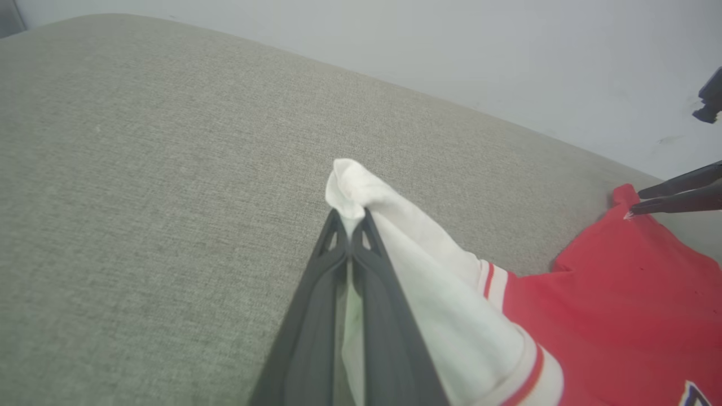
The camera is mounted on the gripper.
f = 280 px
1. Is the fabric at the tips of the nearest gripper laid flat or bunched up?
Bunched up
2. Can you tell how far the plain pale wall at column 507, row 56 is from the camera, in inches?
20.8
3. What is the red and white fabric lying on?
It is lying on a flat grey surface.
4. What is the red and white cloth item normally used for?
It looks like a piece of clothing, which is normally worn on the body.
